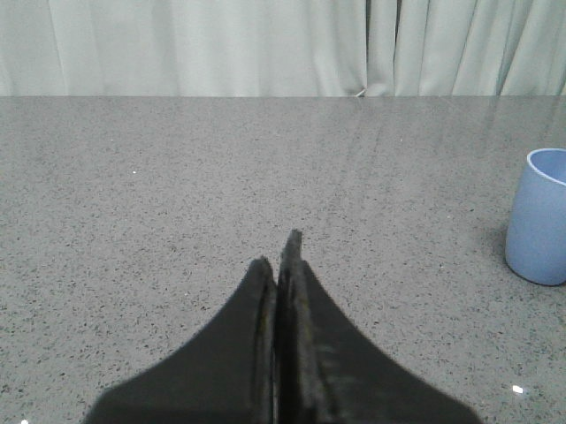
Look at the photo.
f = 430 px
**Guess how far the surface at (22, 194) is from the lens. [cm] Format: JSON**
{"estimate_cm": 47.4}

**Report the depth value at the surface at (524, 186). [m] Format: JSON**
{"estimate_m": 0.367}

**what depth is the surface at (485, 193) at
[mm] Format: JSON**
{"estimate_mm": 528}

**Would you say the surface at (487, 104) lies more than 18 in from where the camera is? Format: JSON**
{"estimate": true}

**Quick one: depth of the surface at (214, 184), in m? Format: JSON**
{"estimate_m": 0.515}

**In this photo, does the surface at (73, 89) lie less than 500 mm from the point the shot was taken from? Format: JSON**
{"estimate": false}

